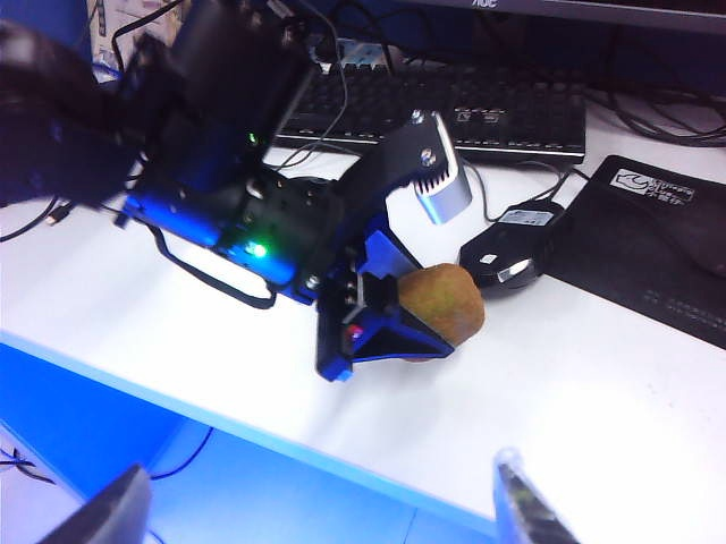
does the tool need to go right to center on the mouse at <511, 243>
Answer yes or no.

yes

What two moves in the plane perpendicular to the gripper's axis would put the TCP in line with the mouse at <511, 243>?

right by 117 mm, down by 118 mm

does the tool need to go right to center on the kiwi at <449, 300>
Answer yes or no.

yes

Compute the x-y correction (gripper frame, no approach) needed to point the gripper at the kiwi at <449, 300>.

right by 56 mm, down by 106 mm

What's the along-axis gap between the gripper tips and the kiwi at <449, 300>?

208 mm

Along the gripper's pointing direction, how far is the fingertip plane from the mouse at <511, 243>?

308 mm

